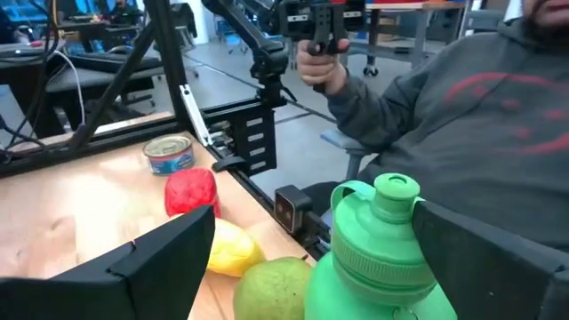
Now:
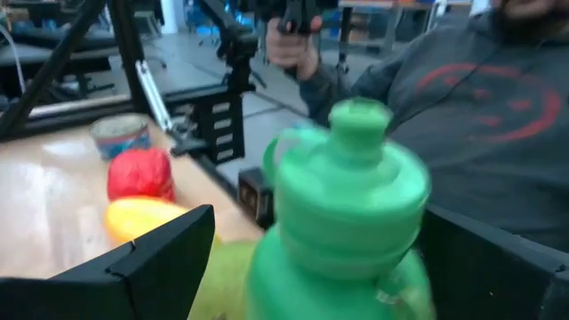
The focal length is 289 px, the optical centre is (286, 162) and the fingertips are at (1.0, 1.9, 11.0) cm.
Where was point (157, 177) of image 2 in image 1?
[206, 194]
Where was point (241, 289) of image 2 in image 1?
[291, 303]
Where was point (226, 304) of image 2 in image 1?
[276, 315]
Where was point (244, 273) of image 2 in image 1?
[299, 291]
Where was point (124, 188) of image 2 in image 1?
[180, 204]
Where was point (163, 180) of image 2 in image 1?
[210, 197]
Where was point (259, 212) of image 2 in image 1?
[294, 226]
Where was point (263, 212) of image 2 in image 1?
[298, 226]
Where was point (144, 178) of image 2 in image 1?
[195, 195]
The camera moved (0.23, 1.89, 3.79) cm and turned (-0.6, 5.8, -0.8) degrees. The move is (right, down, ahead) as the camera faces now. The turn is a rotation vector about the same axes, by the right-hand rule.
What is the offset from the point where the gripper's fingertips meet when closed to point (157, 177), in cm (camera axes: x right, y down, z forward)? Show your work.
In image 1: (206, 194)
Lens distortion: small
With the camera's turn undone = (206, 194) rotated by (0.6, -5.8, 0.8) degrees = (173, 191)
Shift in x = 173 - 157 = 16 px
Pixels from centre = 173 - 286 = -113 px
Depth = (focal length · move right - pixels from centre · move ahead) / shift = (289 · 0.23 - (-113) · 3.79) / 16 = (66.47 - (-428.27)) / 16 = 494.74 / 16 = 30.9 cm
Right of the camera = (x - centre x) · depth / focal length = (157 - 286) · 30.9 / 289 = -13.8 cm
Down from the camera = (y - centre y) · depth / focal length = (177 - 162) · 30.9 / 289 = 1.6 cm
Offset = (right, down, depth) - fingertips = (-13.8, 1.6, 30.9) - (1.0, 1.9, 11.0) = (-14.8, -0.3, 19.9) cm
Between the fingers? no
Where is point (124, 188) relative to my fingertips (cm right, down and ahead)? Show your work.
In image 1: (180, 204)
Lens distortion: small
With the camera's turn undone = (180, 204) rotated by (0.6, -5.8, 0.8) degrees = (145, 201)
Shift in x = 145 - 124 = 21 px
Pixels from centre = 145 - 286 = -141 px
Depth = (focal length · move right - pixels from centre · move ahead) / shift = (289 · 0.23 - (-141) · 3.79) / 21 = (66.47 - (-534.39)) / 21 = 600.86 / 21 = 28.6 cm
Right of the camera ≈ -16.2 cm
Down from the camera ≈ 2.5 cm
Offset = (right, down, depth) - fingertips = (-16.2, 2.5, 28.6) - (1.0, 1.9, 11.0) = (-17.2, 0.6, 17.6) cm
Between the fingers? no
